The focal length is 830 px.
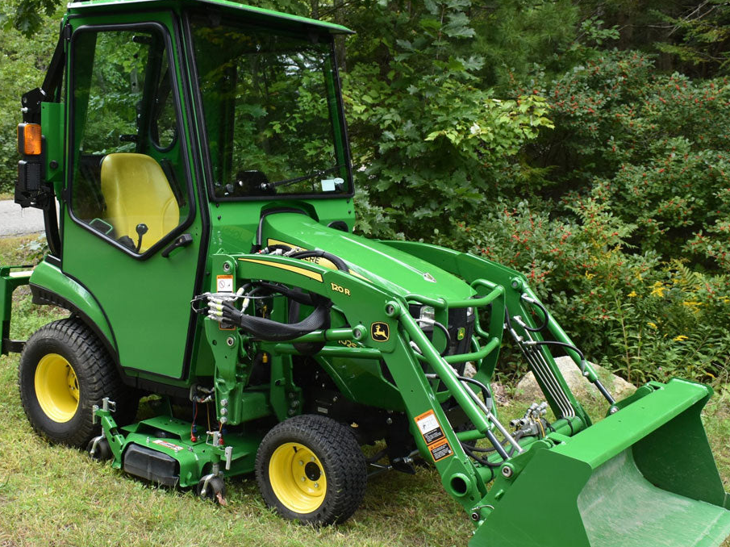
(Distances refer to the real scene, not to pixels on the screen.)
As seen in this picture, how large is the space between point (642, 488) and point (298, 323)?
1772 millimetres

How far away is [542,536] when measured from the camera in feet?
9.87

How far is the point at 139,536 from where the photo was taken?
11.8 ft

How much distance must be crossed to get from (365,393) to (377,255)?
69 centimetres

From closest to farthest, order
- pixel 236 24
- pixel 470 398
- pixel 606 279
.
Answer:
pixel 470 398 < pixel 236 24 < pixel 606 279

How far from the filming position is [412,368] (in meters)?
3.41

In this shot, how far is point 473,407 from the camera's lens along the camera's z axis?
3.35m

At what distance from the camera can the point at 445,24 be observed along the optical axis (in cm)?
696

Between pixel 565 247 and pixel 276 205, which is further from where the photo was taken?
pixel 565 247

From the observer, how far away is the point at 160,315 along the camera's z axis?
4.21m

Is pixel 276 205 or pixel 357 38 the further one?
pixel 357 38

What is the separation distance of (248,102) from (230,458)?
6.11 ft

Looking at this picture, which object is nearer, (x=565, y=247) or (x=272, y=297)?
(x=272, y=297)

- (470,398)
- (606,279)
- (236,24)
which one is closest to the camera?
(470,398)

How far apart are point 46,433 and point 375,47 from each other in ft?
14.8

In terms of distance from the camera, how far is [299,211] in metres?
4.47

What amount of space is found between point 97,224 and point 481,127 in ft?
11.2

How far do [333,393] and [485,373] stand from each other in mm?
774

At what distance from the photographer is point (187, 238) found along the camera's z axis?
3.98 meters

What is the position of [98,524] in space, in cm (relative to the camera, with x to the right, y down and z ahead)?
(-120, 113, 370)

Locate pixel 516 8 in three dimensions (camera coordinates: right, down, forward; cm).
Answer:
(154, -268, 840)

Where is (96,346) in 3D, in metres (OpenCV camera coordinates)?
(-1.49, 0.40, 4.56)

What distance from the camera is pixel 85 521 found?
372 centimetres
